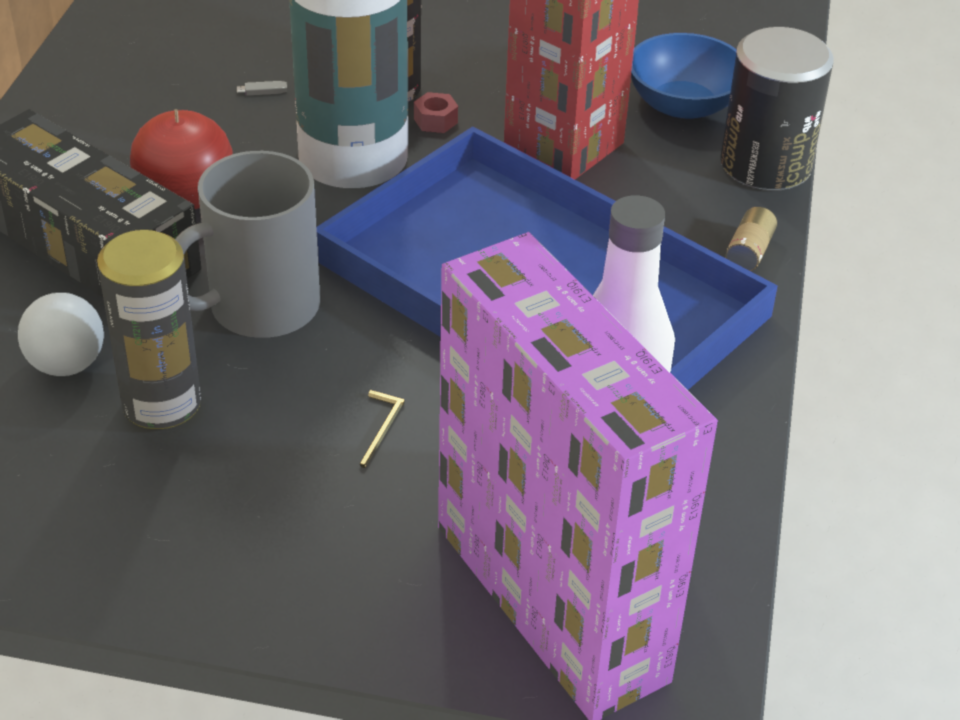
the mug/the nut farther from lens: nut
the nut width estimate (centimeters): 3.5
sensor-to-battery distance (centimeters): 123.7
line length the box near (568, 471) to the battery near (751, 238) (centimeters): 43.6
